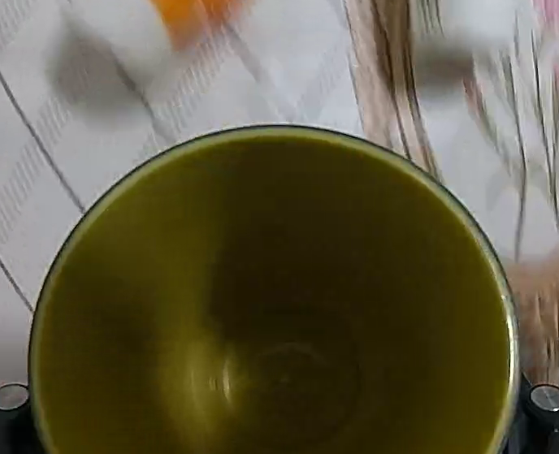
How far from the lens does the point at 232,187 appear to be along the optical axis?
0.089m

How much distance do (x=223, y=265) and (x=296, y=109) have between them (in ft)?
0.525

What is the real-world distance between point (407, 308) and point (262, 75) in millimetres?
179

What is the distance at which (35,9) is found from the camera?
9.17 inches

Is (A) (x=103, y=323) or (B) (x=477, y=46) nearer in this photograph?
(A) (x=103, y=323)

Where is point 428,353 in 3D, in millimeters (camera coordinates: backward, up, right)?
(-94, -25, 29)

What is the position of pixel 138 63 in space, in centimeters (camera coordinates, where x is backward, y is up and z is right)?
(-19.7, 6.8, -6.0)

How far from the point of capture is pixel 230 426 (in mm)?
120

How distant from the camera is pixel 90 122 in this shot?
0.787ft

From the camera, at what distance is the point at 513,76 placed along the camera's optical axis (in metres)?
0.261

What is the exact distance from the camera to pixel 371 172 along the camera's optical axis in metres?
0.081

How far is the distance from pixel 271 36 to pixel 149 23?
8.2 cm

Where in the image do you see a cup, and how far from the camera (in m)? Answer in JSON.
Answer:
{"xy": [274, 357], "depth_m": 0.129}

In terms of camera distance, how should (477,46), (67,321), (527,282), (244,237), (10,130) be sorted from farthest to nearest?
(527,282) > (10,130) > (477,46) > (244,237) > (67,321)

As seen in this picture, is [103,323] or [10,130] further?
[10,130]

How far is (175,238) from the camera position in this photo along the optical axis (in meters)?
0.093

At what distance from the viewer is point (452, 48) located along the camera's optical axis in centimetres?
21.9
